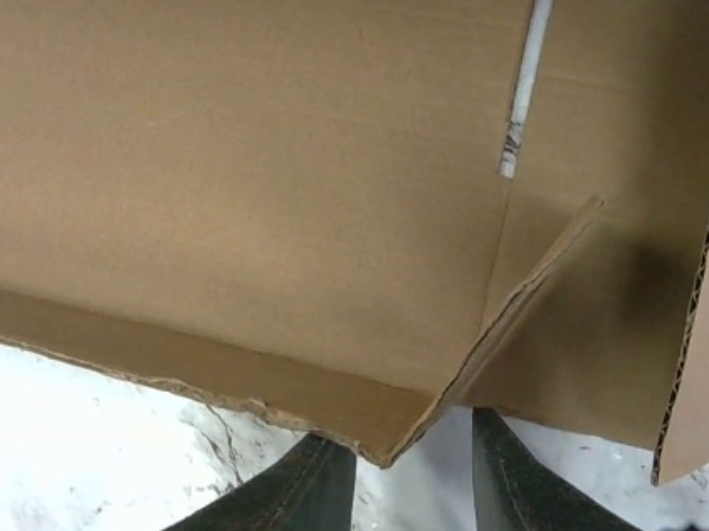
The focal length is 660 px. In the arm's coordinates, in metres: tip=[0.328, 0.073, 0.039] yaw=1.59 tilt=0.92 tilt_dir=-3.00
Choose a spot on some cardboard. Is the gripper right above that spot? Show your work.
Cardboard: pixel (200, 157)
Going straight down, the gripper lands at: (424, 418)
Error right in the picture: about -0.065 m
Error up in the picture: about 0.073 m
Picture right, in the arm's axes = (cos(yaw), sin(yaw)) = (cos(1.59), sin(1.59)) = (-0.019, 1.000)
Picture up, in the arm's axes = (-sin(yaw), cos(yaw)) = (-1.000, -0.019)
Move = error right * picture right + error up * picture up = -0.065 * (-0.019, 1.000) + 0.073 * (-1.000, -0.019) = (-0.072, -0.066) m
Target = tip + move = (0.328, 0.073) + (-0.072, -0.066) = (0.256, 0.007) m
Distance to move = sqrt((-0.072)^2 + (-0.066)^2) = 0.098 m
Lined up (within 0.02 m)? 0.098 >= 0.02, so no
